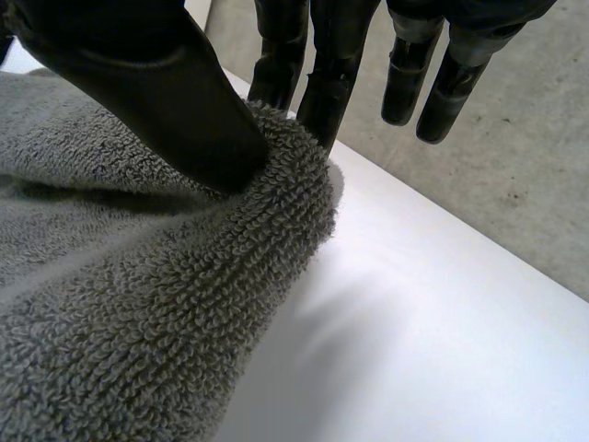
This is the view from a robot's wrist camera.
From pixel (429, 182), how far is pixel (495, 336) in cm? A rough figure will do. Tell me briefly.
Between pixel (429, 182) and pixel (495, 336), the distance is 32 cm.
How much extra distance from the camera does pixel (495, 336) have compared with pixel (529, 414) in cm? A rough figure will do. Use a full sentence.
From the viewpoint, pixel (495, 336) is farther than pixel (529, 414) by approximately 7 cm.
Kindly provide the distance between pixel (442, 190) and pixel (357, 384). Report lengths in cm. A rough figure will do. Tell me briefly.
The straight-line distance between pixel (442, 190) and pixel (357, 384) is 45 cm.
how far away is pixel (357, 384) from the camera in this shot
Report lengths in cm. A rough figure will do. Use a full sentence.
In this image, the depth of pixel (357, 384) is roughly 27 cm.
How far off is pixel (442, 190) from whoever took this picture in cm? A rough figure will do. Tell me briefly.
The image puts pixel (442, 190) at a depth of 62 cm.
I need to know: is pixel (429, 182) over 46 cm from the camera? True or false?
True
Looking at this photo, what's the depth of pixel (465, 145) in cm? A rough figure will do. Tell me briefly.
The distance between the lens and pixel (465, 145) is 59 cm.
